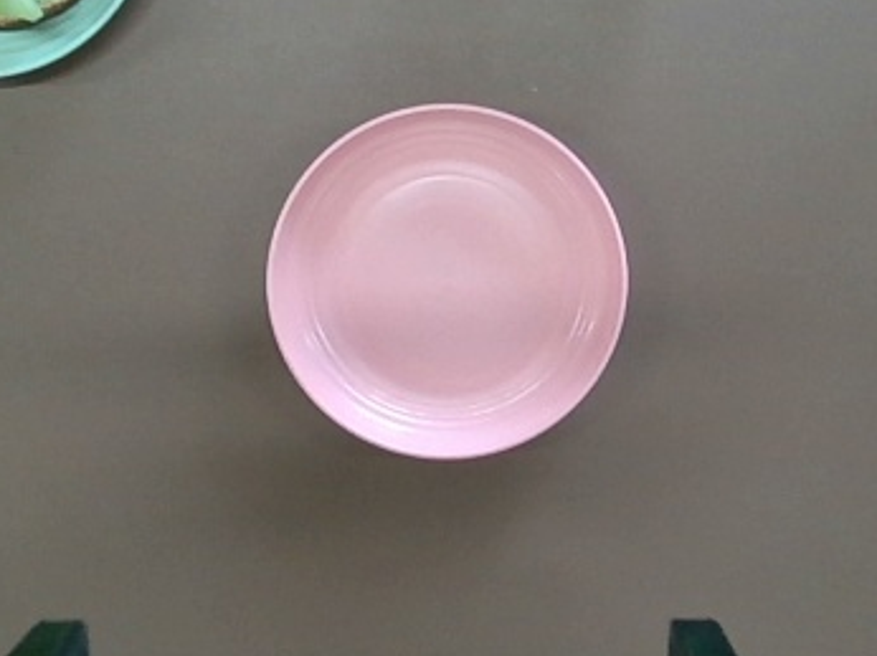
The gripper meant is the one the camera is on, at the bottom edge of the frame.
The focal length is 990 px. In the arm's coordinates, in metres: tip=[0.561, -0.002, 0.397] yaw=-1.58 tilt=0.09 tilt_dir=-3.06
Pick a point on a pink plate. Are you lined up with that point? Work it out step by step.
Pink plate: at (449, 284)
Where the gripper would land: (419, 256)
Offset right in the image ≈ 0.017 m
Offset up in the image ≈ -0.017 m
Image right, in the arm's axes = (cos(yaw), sin(yaw)) = (cos(-1.58), sin(-1.58)) = (-0.009, -1.000)
Image up, in the arm's axes = (-sin(yaw), cos(yaw)) = (1.000, -0.009)
Move = offset right * image right + offset up * image up = 0.017 * (-0.009, -1.000) + (-0.017) * (1.000, -0.009) = (-0.017, -0.017) m
New position = tip + move = (0.561, -0.002) + (-0.017, -0.017) = (0.544, -0.019) m
Distance to move = sqrt((-0.017)^2 + (-0.017)^2) = 0.024 m
Lined up (within 0.02 m)? 0.024 >= 0.02, so no
